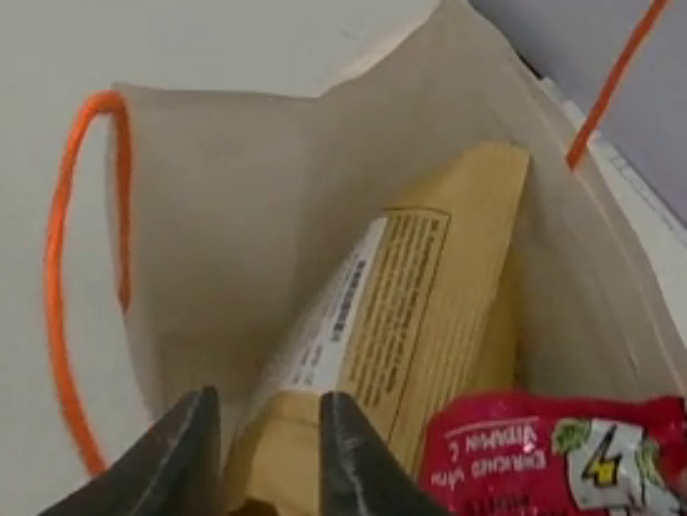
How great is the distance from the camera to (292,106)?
0.289 metres

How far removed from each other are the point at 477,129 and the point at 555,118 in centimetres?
2.7

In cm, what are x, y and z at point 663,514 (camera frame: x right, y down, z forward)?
(7.6, 6.1, 23.2)

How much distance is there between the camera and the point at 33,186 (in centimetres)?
56.6

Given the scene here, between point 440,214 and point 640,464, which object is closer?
point 640,464

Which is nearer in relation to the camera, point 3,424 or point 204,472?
point 204,472

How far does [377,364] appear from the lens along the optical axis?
0.283m

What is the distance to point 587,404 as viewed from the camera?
246mm

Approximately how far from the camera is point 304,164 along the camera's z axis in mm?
307

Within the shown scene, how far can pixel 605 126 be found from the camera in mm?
605

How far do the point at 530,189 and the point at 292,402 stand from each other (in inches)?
3.72

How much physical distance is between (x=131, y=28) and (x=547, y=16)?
258 millimetres

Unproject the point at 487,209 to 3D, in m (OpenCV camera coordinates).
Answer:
(0.043, -0.014, 0.296)

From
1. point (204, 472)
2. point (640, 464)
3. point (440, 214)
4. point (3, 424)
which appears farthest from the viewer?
point (3, 424)

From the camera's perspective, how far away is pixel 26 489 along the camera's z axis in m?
0.481

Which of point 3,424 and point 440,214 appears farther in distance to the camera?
point 3,424

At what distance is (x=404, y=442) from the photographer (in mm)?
284

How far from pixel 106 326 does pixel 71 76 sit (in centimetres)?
17.4

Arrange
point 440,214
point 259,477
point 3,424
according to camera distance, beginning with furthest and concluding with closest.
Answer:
point 3,424
point 440,214
point 259,477

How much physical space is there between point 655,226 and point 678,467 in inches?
14.14

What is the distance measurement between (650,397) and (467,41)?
114 mm

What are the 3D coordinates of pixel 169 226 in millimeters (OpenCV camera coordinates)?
(-54, -9, 301)

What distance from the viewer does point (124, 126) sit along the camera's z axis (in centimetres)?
26.9
